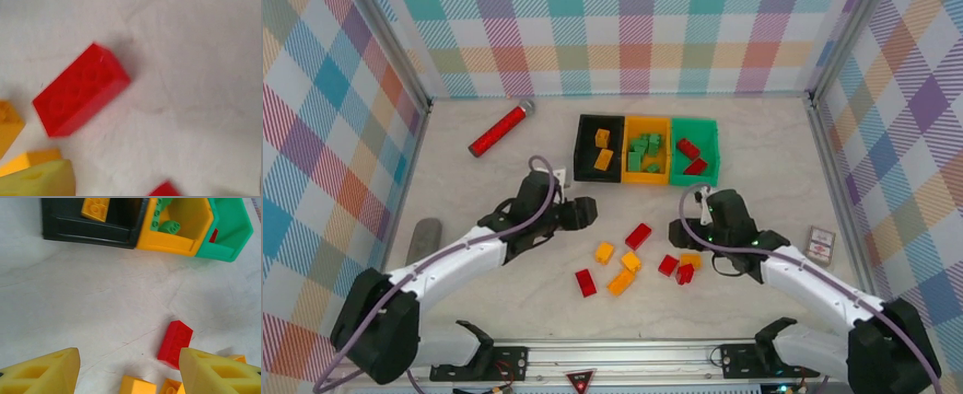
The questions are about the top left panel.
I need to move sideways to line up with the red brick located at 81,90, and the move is 0.055 m left.
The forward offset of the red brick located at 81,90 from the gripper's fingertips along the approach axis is 0.098 m.
